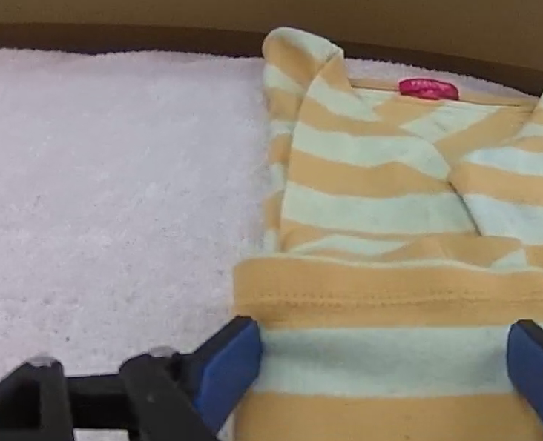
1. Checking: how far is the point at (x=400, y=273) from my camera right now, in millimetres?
177
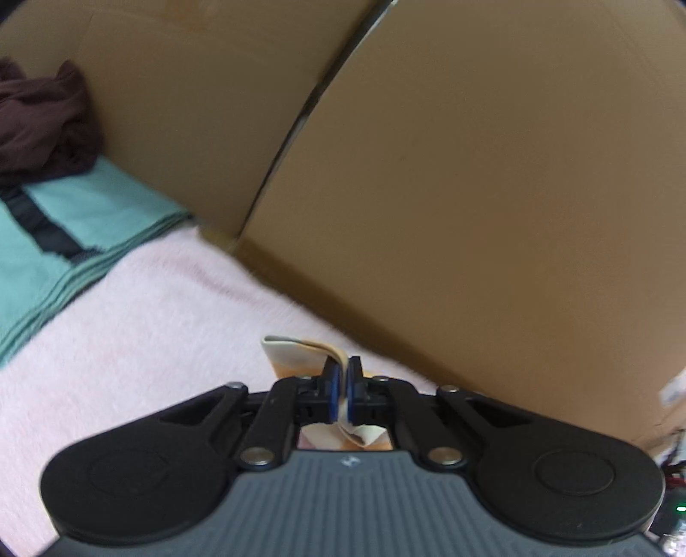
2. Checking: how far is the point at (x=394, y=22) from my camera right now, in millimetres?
186
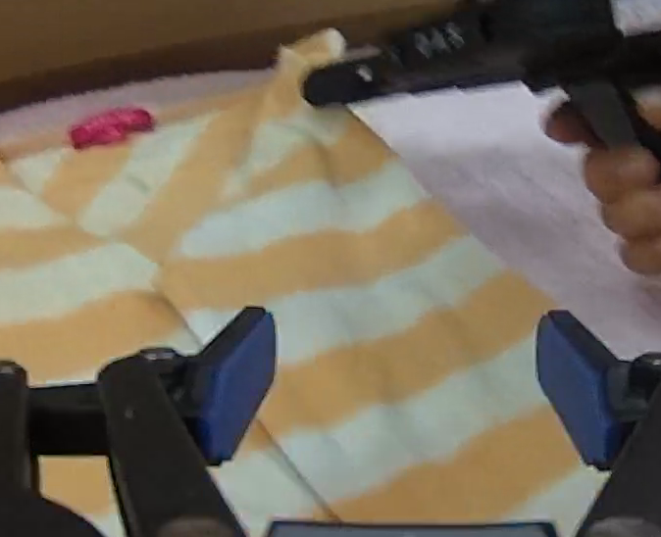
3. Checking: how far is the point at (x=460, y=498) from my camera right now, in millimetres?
200
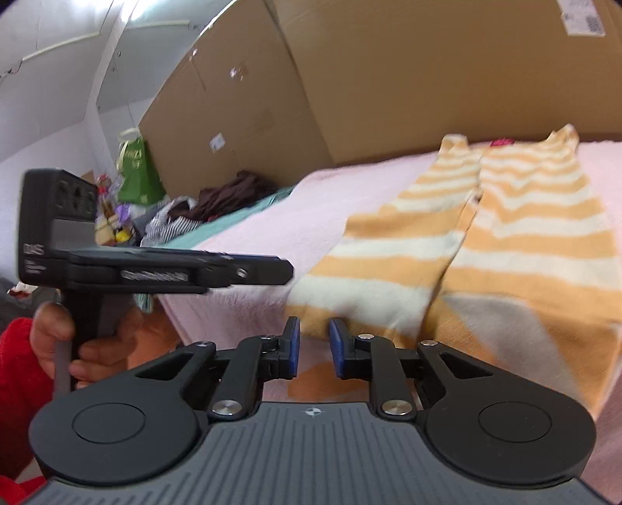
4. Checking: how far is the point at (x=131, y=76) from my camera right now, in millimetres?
1355
